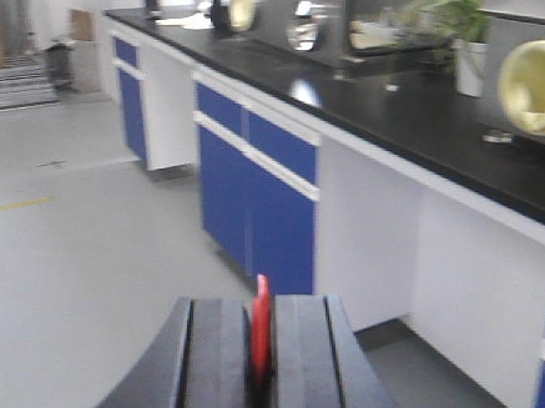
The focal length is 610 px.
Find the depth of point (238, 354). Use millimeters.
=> 100 mm.
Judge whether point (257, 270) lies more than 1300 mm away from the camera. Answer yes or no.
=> Yes.
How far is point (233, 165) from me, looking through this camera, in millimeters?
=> 1889 mm.
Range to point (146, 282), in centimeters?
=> 207.0 cm.
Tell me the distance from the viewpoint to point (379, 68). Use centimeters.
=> 162.9 cm.
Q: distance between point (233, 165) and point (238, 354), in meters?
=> 1.798 m.
